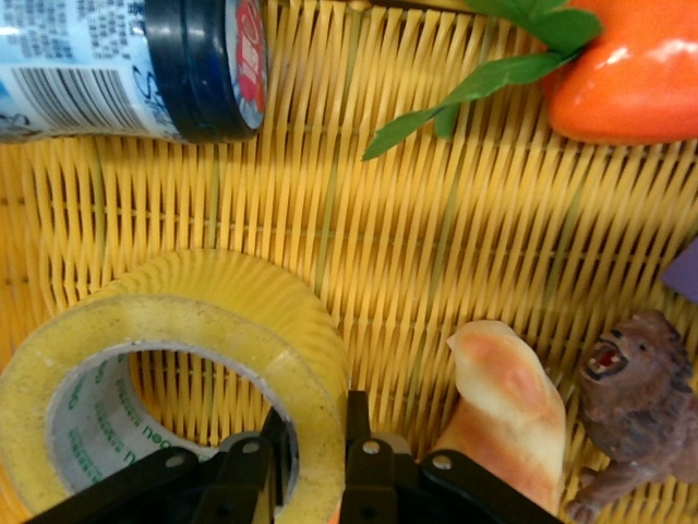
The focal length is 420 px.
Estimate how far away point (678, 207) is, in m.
0.15
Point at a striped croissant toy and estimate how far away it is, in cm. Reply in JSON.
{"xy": [507, 405], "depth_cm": 14.9}
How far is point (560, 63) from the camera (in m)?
0.11
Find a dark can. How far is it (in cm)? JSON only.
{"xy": [98, 66], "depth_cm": 10.0}
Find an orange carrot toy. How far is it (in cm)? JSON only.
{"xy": [634, 66], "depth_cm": 10.6}
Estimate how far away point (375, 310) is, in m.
0.17
